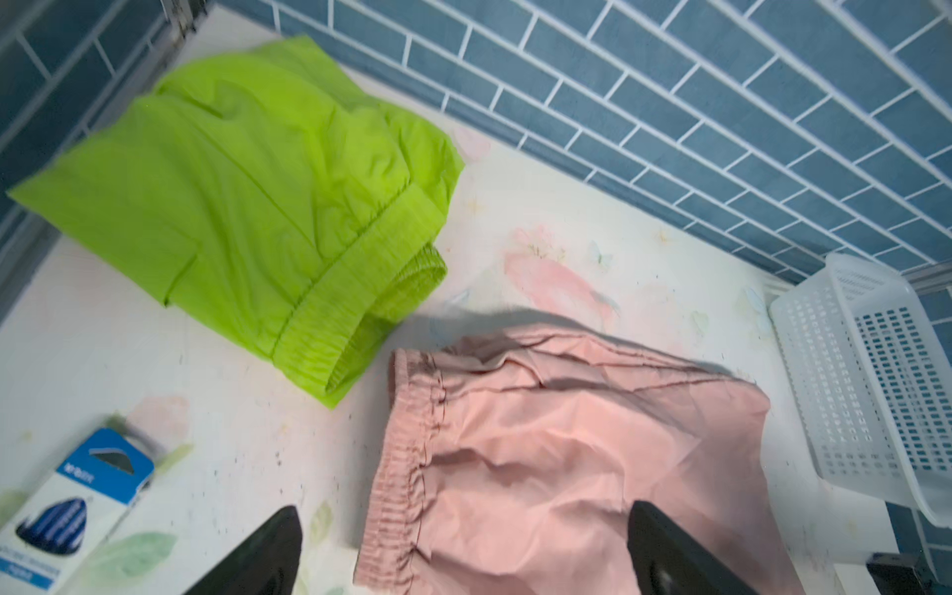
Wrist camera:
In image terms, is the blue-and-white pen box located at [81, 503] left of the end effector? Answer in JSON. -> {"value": true}
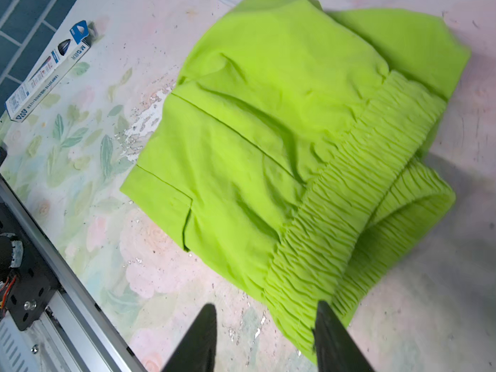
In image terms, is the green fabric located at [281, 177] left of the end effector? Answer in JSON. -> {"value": false}
